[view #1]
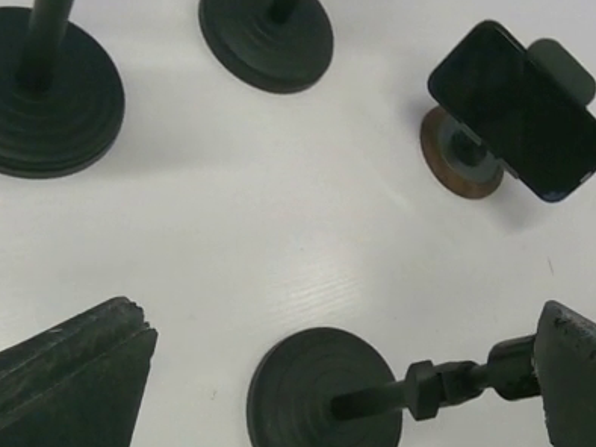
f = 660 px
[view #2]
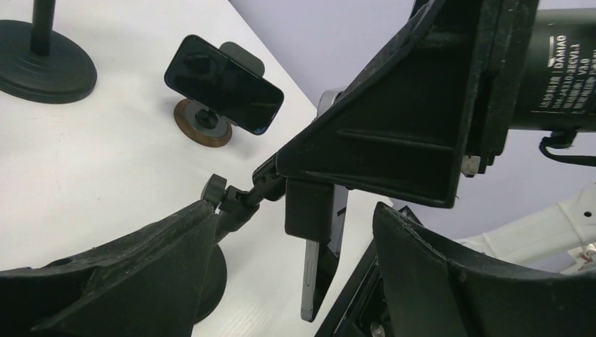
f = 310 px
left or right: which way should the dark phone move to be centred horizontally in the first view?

Left.

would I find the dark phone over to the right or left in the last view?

Left.

